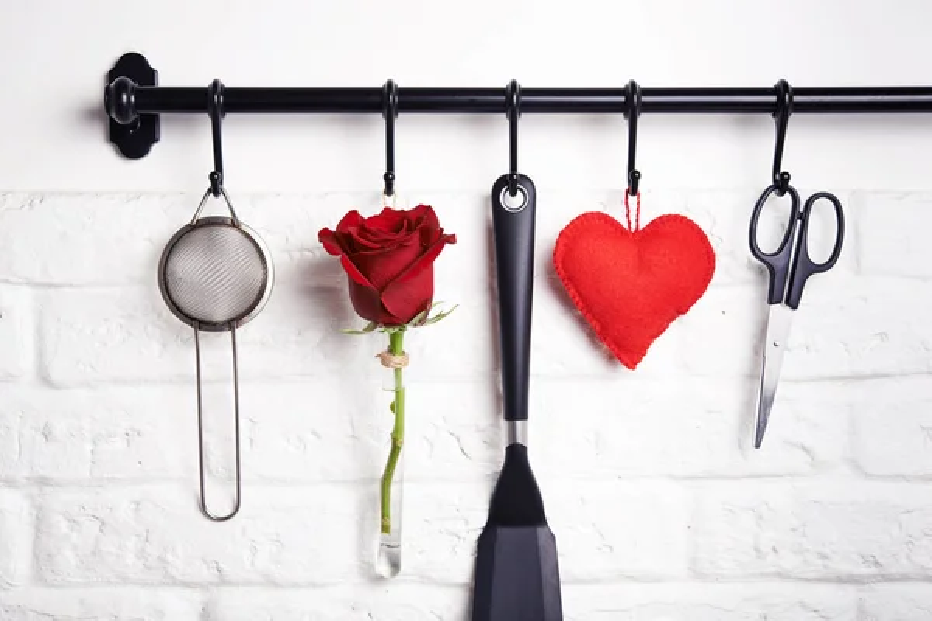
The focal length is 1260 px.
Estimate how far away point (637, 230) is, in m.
0.698
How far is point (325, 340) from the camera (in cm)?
70.7
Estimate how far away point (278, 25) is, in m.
0.699
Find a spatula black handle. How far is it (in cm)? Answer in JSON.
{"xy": [514, 287], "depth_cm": 67.8}
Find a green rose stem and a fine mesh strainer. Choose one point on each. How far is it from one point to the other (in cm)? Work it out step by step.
Green rose stem: at (395, 430), depth ≈ 68.5 cm
Fine mesh strainer: at (215, 295), depth ≈ 68.0 cm
Difference across the image ≈ 12.2 cm
Depth difference = 68.5 - 68.0 = 0.5 cm
Total distance = sqrt(difference across the image^2 + depth difference^2) = sqrt(12.2^2 + 0.5^2) = 12.2 cm
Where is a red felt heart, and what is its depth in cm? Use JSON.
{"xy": [632, 277], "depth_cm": 68.1}
